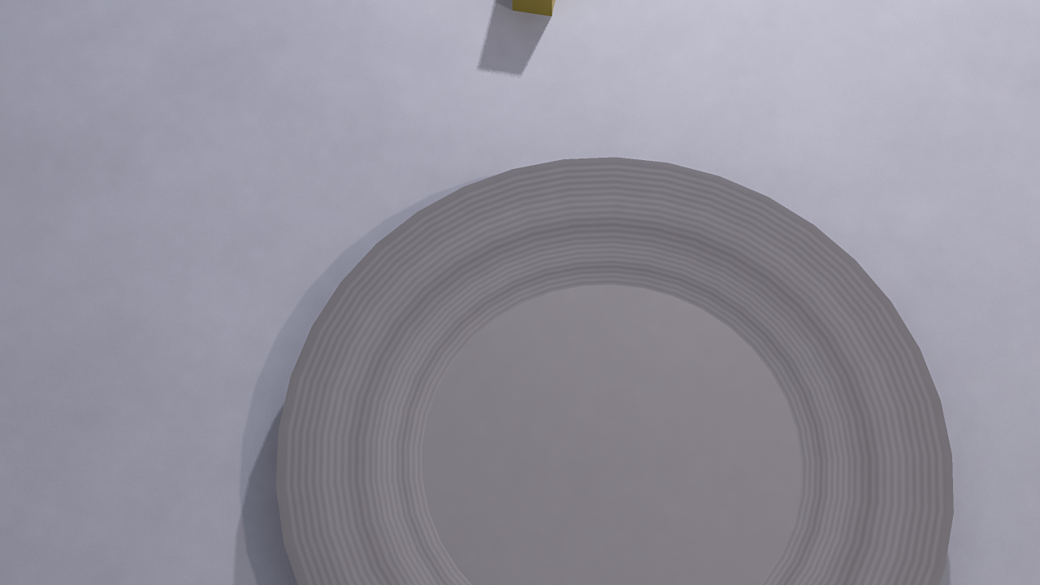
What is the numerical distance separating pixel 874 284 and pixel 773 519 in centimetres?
10.7

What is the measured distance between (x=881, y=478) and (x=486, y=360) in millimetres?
164

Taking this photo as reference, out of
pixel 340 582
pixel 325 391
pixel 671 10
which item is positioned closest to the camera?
pixel 340 582

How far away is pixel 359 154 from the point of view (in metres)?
0.56

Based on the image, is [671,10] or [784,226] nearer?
[784,226]

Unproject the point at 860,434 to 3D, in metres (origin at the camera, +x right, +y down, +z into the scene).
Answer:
(0.135, 0.056, 0.486)

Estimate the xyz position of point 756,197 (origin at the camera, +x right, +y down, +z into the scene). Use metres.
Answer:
(0.102, -0.041, 0.526)

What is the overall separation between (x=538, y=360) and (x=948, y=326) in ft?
0.57

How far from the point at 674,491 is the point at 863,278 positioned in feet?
0.39

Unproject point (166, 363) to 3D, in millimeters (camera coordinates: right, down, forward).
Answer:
(-148, 30, 513)

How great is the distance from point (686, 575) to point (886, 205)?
0.632 feet

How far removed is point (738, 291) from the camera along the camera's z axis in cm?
51.7

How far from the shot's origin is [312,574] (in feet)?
1.50

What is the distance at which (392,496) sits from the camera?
47.9 cm

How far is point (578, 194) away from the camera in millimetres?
531

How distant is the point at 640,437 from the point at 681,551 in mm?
48

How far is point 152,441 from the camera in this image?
498 millimetres

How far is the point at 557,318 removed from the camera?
517mm

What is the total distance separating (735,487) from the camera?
484 millimetres

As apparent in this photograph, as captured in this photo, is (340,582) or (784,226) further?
(784,226)

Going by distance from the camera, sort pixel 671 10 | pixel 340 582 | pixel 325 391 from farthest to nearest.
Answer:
pixel 671 10
pixel 325 391
pixel 340 582

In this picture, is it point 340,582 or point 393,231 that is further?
point 393,231

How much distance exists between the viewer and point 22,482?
0.49m
